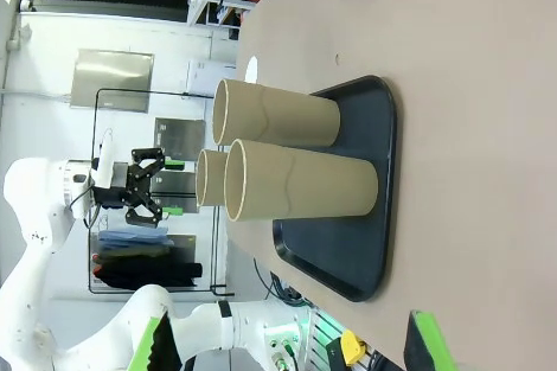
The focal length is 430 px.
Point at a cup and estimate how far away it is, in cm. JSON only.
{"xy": [257, 113], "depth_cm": 51.1}
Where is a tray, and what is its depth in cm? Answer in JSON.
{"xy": [341, 251], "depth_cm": 54.8}
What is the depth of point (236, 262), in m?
4.15
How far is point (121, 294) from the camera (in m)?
4.06
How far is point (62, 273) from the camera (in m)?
3.88
